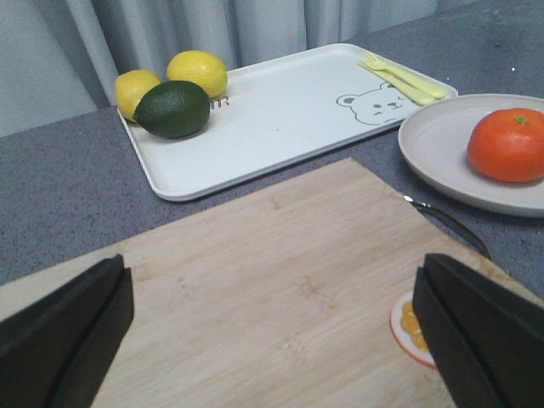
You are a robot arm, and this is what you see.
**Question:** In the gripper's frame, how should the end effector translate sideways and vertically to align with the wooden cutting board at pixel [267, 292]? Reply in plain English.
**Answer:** In the tool frame, pointing the fingers straight at the wooden cutting board at pixel [267, 292] calls for a shift of 0.1 cm left and 9.7 cm down.

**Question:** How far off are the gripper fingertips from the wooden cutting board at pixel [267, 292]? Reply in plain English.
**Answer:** From the end effector fingertips to the wooden cutting board at pixel [267, 292] it is 17.6 cm.

